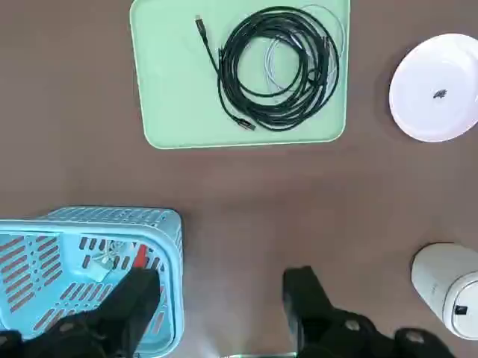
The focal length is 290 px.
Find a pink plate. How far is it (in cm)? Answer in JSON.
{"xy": [437, 86], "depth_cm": 52.0}
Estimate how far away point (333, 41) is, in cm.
50.0
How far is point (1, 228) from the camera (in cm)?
42.0
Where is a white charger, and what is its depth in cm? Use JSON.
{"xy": [104, 257], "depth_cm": 60.7}
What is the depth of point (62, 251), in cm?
61.1
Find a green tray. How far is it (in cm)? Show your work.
Position in the image: (172, 83)
Edge pixels: (137, 74), (347, 74)
Span in the image = 347 - 137 = 210 px
Actual span ≈ 38.3 cm
Depth = focal length * actual span / span in the image = 290 * 38.3 / 210 = 52.9 cm
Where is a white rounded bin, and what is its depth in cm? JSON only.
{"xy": [444, 287], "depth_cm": 51.1}
